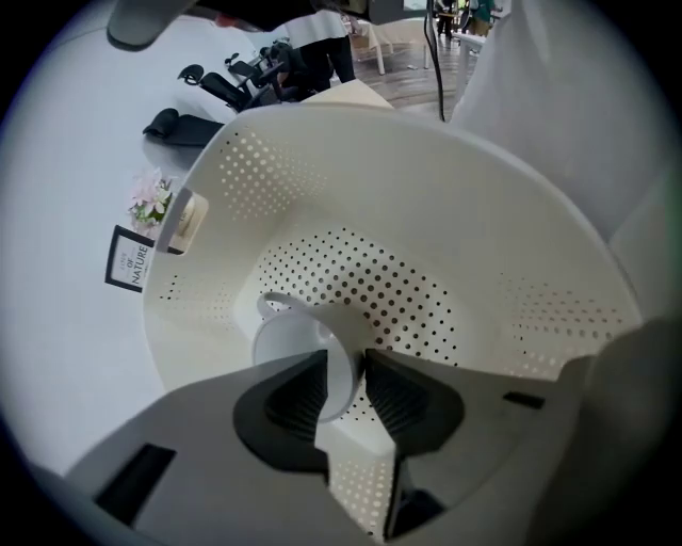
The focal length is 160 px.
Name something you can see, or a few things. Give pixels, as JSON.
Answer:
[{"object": "white cup", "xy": [285, 344]}, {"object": "basket", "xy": [449, 203]}]

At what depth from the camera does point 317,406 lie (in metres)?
0.08
